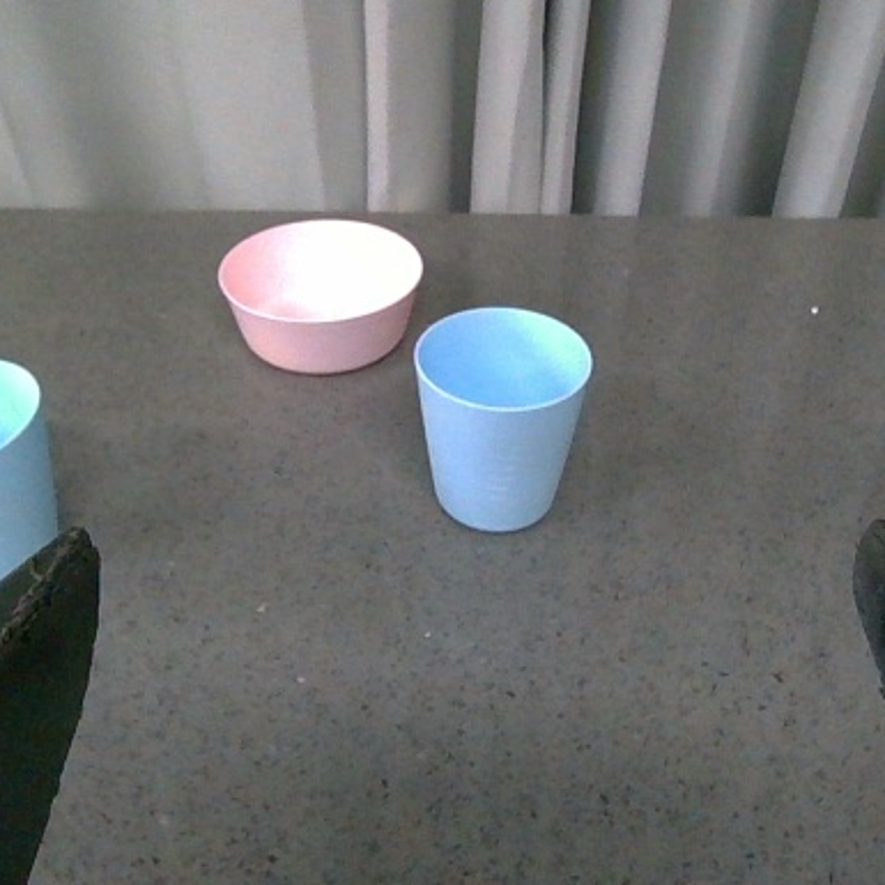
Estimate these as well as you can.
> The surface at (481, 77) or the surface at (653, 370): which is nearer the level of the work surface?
surface at (653, 370)
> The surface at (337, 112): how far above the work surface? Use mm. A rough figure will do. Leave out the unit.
78
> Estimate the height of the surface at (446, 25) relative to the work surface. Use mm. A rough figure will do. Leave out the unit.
138
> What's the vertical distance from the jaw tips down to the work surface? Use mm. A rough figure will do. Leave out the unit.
233
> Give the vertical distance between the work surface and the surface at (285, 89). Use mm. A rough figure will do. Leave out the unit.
96
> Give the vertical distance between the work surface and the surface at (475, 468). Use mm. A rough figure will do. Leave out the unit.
44
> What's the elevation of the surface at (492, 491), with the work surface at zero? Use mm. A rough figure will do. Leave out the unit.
30
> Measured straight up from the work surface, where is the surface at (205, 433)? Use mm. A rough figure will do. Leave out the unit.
0
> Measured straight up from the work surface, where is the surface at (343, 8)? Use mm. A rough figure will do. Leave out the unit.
153
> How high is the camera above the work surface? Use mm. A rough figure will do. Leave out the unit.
307
